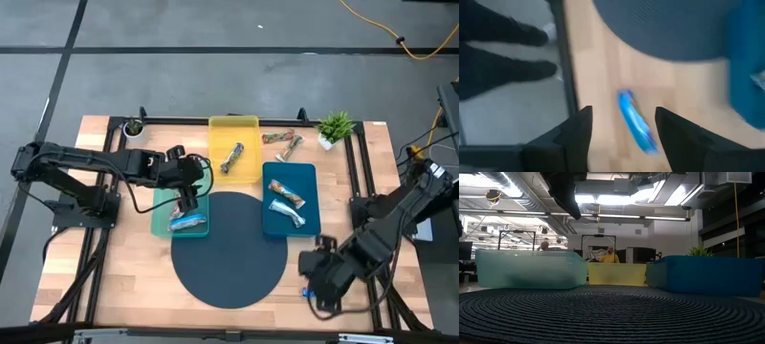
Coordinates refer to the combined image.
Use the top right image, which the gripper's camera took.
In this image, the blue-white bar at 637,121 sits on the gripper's right.
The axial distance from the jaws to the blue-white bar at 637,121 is 14.1 centimetres.
